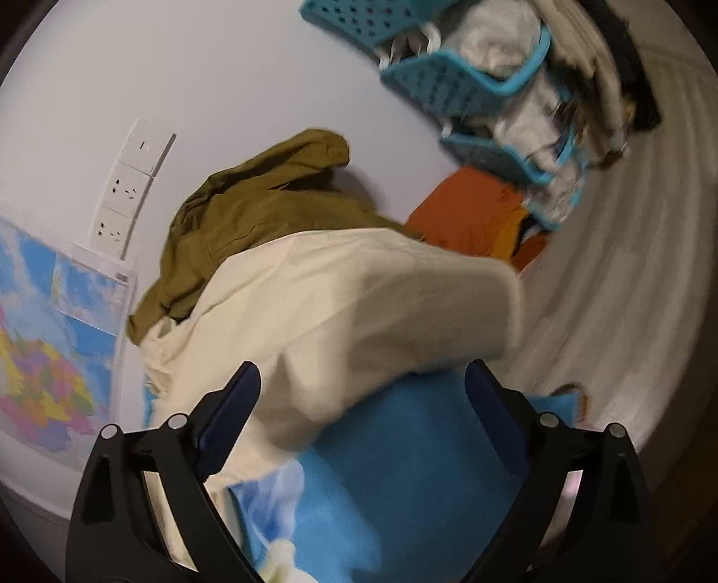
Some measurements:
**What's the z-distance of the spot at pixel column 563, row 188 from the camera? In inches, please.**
About 20.2 in.

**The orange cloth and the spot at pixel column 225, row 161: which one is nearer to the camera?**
The spot at pixel column 225, row 161.

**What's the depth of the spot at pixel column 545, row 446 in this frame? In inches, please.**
About 2.1 in.

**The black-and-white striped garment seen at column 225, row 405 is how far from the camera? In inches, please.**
Not found.

